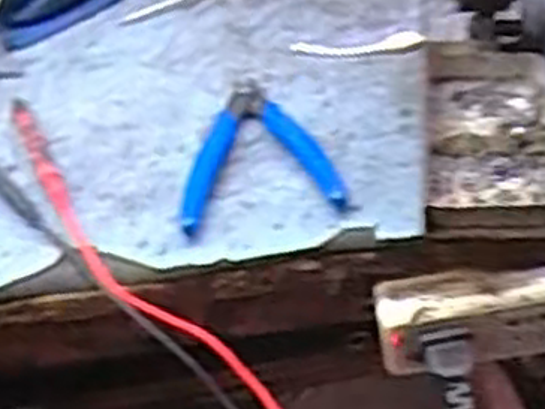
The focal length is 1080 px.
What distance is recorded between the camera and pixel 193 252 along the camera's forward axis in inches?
20.25

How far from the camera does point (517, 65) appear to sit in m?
0.564

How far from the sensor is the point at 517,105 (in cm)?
55.6

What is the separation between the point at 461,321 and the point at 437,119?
109mm

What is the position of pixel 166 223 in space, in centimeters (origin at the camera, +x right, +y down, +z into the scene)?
(-5.1, 1.0, 53.2)

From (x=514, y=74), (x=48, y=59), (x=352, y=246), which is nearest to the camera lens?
(x=352, y=246)

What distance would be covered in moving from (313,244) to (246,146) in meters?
0.081

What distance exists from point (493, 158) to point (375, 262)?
0.254ft

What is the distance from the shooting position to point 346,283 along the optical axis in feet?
1.745

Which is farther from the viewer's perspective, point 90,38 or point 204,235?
point 90,38

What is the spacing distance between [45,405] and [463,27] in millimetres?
305

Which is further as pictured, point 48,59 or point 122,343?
point 48,59

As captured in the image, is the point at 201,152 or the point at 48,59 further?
the point at 48,59

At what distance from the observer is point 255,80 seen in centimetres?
60.1

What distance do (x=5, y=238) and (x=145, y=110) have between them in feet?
0.368

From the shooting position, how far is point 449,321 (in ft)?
1.723

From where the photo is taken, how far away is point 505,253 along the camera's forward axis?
0.509 m

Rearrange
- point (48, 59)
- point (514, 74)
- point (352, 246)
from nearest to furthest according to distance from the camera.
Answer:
point (352, 246)
point (514, 74)
point (48, 59)

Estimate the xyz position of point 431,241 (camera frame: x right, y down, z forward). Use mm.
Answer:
(76, 18, 509)

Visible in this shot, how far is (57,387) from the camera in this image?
1.912ft

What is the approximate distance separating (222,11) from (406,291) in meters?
0.229

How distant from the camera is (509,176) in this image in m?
0.519

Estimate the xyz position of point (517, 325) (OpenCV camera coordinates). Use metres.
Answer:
(0.122, 0.060, 0.530)
